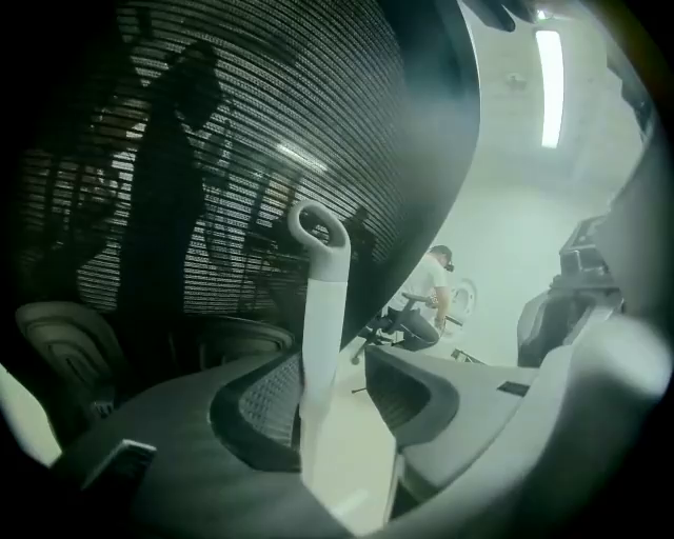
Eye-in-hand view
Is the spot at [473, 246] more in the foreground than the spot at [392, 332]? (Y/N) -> N
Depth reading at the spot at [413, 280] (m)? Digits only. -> 1.22
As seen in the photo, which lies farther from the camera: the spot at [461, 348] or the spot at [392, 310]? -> spot at [461, 348]
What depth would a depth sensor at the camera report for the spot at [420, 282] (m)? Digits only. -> 1.19
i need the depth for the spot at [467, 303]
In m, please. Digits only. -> 1.46
